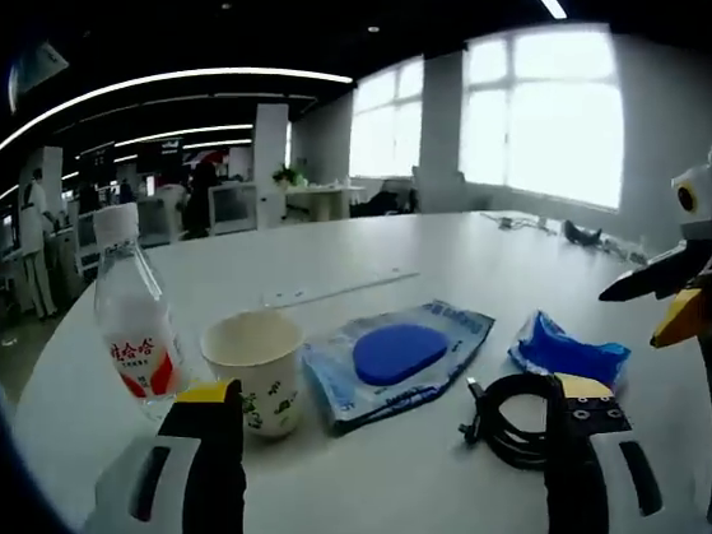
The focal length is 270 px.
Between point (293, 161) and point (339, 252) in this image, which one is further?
point (293, 161)

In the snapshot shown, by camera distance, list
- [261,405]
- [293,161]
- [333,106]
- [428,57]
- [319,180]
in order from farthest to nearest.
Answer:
1. [293,161]
2. [319,180]
3. [333,106]
4. [428,57]
5. [261,405]

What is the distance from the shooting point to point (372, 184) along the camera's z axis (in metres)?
3.976

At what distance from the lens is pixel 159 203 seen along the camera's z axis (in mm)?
1719

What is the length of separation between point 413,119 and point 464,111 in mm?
868

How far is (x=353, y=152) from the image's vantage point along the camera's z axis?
14.570 feet

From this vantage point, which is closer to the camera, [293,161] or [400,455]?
[400,455]

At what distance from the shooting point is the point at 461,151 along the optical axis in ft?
8.640

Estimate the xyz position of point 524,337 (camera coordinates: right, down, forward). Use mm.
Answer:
(185, 79, 252)

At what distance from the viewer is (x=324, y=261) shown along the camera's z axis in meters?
0.583

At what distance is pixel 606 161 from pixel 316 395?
2.480 meters

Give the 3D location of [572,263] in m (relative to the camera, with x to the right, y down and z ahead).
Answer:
(0.600, -0.011, 0.578)

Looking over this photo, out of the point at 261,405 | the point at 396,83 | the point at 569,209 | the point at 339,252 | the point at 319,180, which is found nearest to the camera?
the point at 261,405

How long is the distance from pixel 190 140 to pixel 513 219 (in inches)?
250.94

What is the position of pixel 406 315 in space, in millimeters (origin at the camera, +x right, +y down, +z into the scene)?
(64, 62, 336)

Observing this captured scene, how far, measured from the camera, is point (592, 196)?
1514 mm

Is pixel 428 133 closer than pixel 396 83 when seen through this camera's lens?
Yes

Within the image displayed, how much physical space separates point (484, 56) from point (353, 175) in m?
2.955

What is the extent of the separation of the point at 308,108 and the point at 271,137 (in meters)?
1.302

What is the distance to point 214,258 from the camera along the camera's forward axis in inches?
24.02

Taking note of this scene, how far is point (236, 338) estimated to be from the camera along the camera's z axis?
18.8 cm

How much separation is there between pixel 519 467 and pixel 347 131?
509.6cm

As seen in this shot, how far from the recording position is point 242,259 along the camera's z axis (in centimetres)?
59.6
